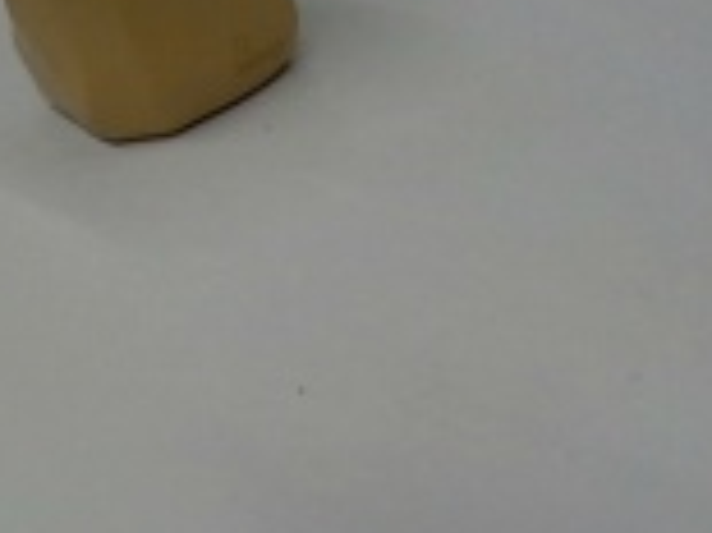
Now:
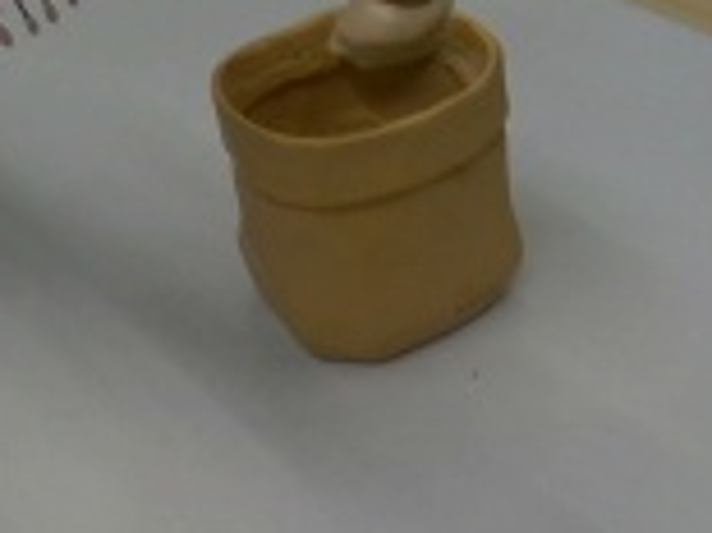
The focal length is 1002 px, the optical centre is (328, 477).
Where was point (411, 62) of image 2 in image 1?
out of view
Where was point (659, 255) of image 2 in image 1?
[438, 11]
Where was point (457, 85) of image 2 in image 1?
out of view
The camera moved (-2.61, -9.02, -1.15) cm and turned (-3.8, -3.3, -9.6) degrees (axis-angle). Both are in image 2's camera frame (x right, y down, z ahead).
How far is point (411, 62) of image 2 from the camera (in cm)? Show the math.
In image 1: out of view, so can't triangulate
Estimated depth ≈ 28.1 cm
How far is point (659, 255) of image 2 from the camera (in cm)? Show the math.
In image 1: (438, 11)
Lens distortion: small
Corrected for the turn = (438, 11) rotated by (3.8, 3.3, 9.6) degrees = (587, -46)
Disparity in y = -46 − 255 = -301 px
Pixels from centre = -46 − 477 = -523 px
Depth = (focal length × move down − pixels from centre × move ahead) ÷ disparity = (1002 × (-9.02) − (-523) × (-1.15)) ÷ (-301) = (-9038.04 − 601.45) ÷ (-301) = -9639.49 ÷ (-301) = 32.0 cm
